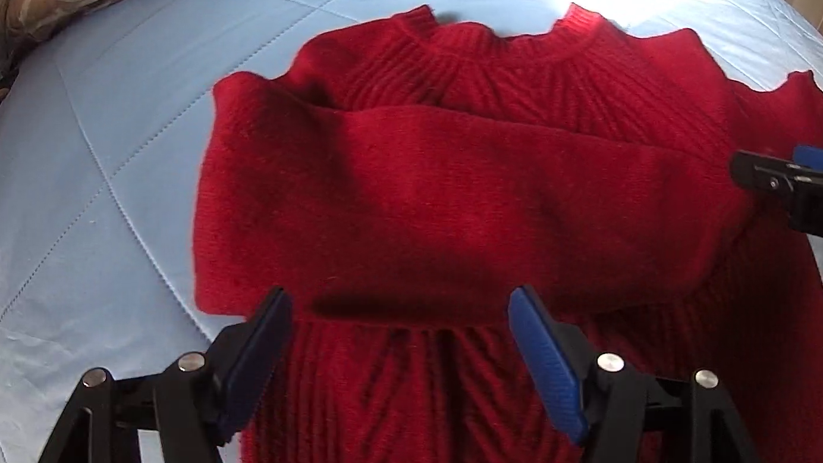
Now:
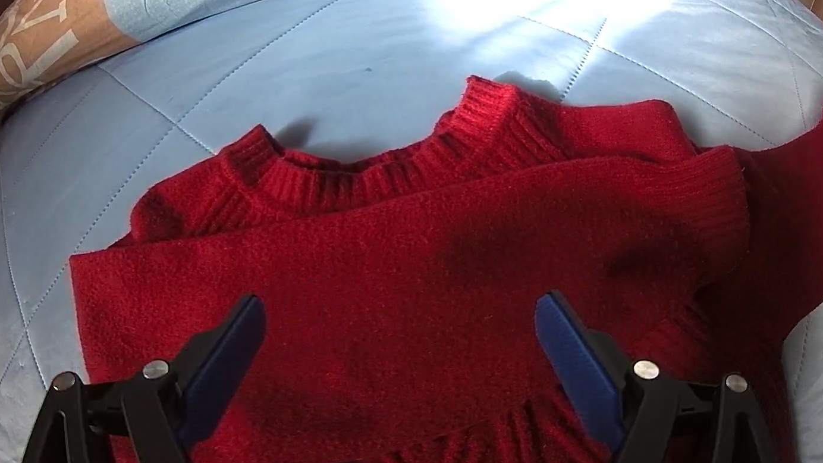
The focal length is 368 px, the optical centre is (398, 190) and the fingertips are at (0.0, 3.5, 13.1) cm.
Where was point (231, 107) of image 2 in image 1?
out of view
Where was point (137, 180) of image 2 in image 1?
[280, 41]
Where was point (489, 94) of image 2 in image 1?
[585, 13]
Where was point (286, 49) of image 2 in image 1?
out of view
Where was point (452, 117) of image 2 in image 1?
[564, 21]
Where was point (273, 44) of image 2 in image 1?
out of view
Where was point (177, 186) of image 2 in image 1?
[349, 34]
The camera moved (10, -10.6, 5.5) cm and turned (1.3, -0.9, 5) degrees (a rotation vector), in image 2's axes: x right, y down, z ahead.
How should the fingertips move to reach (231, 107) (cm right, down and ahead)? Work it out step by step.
Same point in image 1: out of view, so can't triangulate
Estimated depth ≈ 26.5 cm
Right of the camera ≈ -13.2 cm
Down from the camera ≈ -6.6 cm
Offset = (right, down, depth) - fingertips = (-13.2, -6.6, 26.5) - (0.0, 3.5, 13.1) = (-13.2, -10.1, 13.4) cm
Would closing now pinch that exact spot? no
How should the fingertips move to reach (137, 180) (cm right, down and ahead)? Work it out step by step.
Same point in image 1: (280, 41)
Lens distortion: too large to triangulate
Estimated depth ≈ 24.1 cm
Right of the camera ≈ -21.0 cm
Down from the camera ≈ -0.8 cm
Offset = (right, down, depth) - fingertips = (-21.0, -0.8, 24.1) - (0.0, 3.5, 13.1) = (-21.0, -4.3, 11.0) cm
Would closing now pinch that exact spot? no
